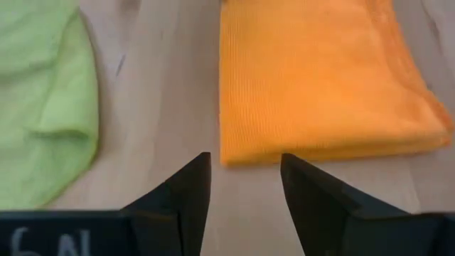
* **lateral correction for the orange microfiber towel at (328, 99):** Right.
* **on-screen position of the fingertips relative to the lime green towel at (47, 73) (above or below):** Below.
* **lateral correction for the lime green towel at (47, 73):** Left.
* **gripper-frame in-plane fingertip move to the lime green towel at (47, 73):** Left 187 millimetres, then up 28 millimetres.
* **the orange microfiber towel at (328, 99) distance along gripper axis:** 66 millimetres.
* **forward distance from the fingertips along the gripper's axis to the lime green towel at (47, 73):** 132 millimetres.
